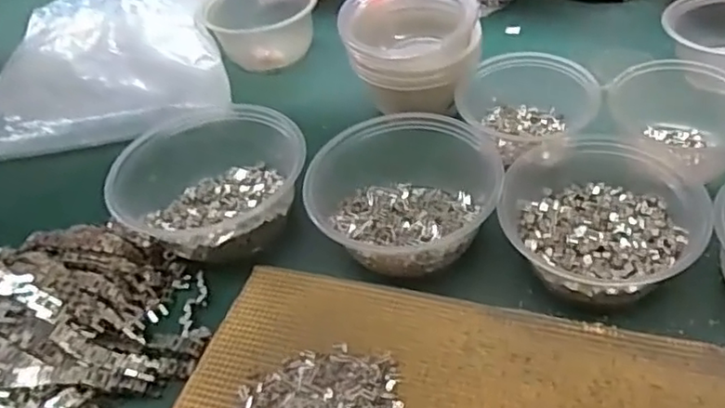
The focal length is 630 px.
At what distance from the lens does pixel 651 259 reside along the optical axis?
39.0cm

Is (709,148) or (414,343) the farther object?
(709,148)

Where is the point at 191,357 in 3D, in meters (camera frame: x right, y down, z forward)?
(-0.105, 0.096, 0.433)

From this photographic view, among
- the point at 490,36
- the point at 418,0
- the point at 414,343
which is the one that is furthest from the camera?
the point at 490,36

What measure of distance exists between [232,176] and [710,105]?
0.421 meters

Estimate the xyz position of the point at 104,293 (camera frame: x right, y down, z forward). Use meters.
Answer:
(-0.161, 0.055, 0.442)

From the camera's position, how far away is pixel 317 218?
434 mm

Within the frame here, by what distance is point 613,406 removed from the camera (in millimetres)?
362

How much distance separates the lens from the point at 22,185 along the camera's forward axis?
592 millimetres

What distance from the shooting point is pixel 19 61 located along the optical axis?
2.258 feet

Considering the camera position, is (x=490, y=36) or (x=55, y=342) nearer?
(x=55, y=342)

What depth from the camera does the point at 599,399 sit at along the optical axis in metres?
0.366

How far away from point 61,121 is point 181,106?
0.327ft

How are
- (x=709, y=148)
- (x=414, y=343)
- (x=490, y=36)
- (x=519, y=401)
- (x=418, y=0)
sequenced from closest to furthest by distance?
(x=519, y=401), (x=414, y=343), (x=709, y=148), (x=418, y=0), (x=490, y=36)

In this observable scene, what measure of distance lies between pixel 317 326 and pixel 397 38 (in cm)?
27.6

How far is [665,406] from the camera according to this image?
355 millimetres

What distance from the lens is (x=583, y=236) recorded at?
41.6 cm

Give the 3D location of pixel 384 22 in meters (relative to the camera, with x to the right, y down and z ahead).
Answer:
(0.020, -0.161, 0.554)

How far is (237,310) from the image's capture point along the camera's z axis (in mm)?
450

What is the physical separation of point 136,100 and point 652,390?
19.68 inches

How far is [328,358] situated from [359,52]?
25.0 centimetres

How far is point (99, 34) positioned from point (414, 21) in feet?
1.069

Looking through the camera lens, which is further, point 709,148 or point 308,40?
point 308,40
